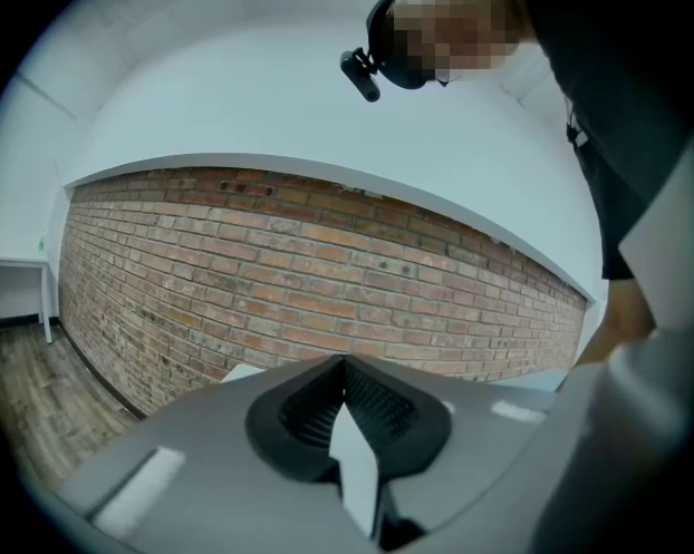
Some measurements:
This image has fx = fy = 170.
Estimate the distance that separates the surface at (485, 162) and the surface at (423, 145).
=> 294 mm.
Estimate the distance that separates the surface at (479, 232) and the surface at (195, 264).
=> 1133 mm.
Estimate the distance that separates the surface at (433, 235) and the surface at (379, 221).
=> 215 mm.
In this picture, how far from the camera is the surface at (379, 221)?
=> 558 mm.
